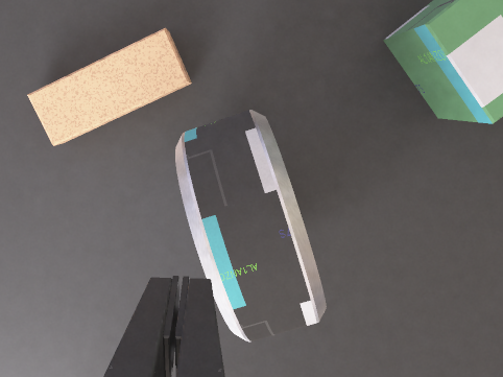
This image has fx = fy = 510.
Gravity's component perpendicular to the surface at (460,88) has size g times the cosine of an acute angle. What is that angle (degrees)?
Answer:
90
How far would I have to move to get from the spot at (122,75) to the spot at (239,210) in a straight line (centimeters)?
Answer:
9.3
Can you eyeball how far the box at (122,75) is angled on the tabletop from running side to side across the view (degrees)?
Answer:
23
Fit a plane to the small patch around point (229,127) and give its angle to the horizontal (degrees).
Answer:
69
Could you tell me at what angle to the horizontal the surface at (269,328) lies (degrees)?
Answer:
47
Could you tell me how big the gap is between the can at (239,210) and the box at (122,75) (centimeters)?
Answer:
2.4
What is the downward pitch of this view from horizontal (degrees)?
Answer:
80
